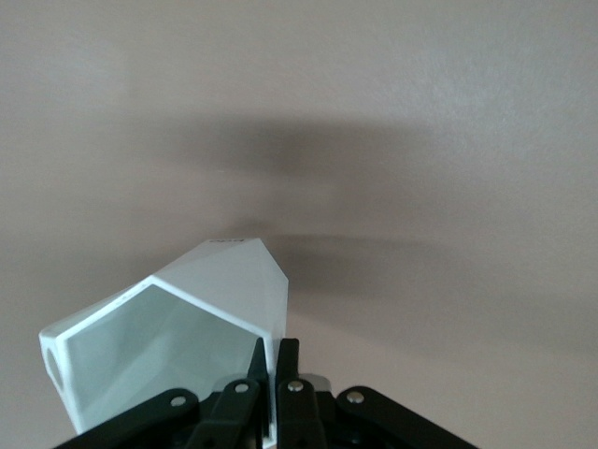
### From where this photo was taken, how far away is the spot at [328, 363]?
27.2 centimetres

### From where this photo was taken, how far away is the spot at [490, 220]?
21.7 centimetres

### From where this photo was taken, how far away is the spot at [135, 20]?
23.4 centimetres

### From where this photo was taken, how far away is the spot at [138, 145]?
25.9 centimetres

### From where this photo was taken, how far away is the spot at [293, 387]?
11.5 centimetres

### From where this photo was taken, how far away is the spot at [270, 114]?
23.1 centimetres

